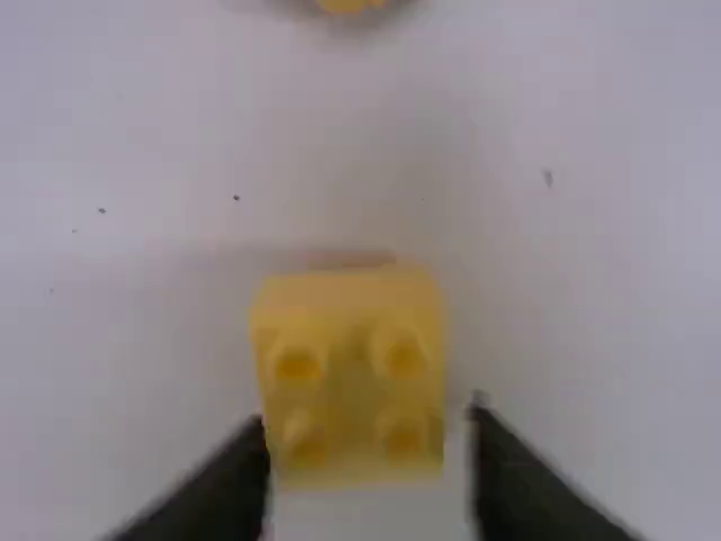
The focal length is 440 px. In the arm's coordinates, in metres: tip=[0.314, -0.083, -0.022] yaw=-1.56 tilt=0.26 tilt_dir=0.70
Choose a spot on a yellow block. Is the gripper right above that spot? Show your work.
Yellow block: at (350, 372)
Where the gripper would land: (372, 434)
Gap right in the image ≈ -0.001 m
Gap up in the image ≈ 0.024 m
Image right, in the arm's axes = (cos(yaw), sin(yaw)) = (cos(-1.56), sin(-1.56)) = (0.011, -1.000)
Image up, in the arm's axes = (-sin(yaw), cos(yaw)) = (1.000, 0.011)
Move = gap right * image right + gap up * image up = -0.001 * (0.011, -1.000) + 0.024 * (1.000, 0.011) = (0.024, 0.001) m
Target = tip + move = (0.314, -0.083) + (0.024, 0.001) = (0.338, -0.082) m
Length of the move = sqrt(0.024^2 + 0.001^2) = 0.024 m
Lined up (within 0.02 m)? 0.024 >= 0.02, so no
